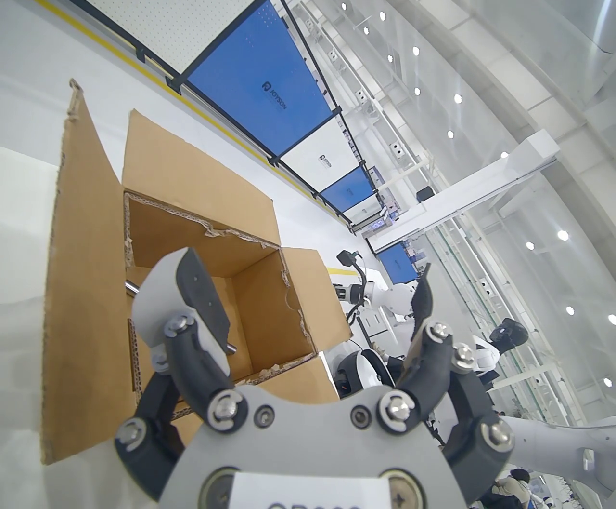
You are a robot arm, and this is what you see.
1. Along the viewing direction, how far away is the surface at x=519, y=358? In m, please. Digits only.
6.747
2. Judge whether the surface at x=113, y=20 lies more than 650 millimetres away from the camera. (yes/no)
yes
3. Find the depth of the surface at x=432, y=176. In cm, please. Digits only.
773.0
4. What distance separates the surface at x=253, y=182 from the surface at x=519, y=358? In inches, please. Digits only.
360.8
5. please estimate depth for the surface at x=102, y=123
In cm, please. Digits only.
111.6
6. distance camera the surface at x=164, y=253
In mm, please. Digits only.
353
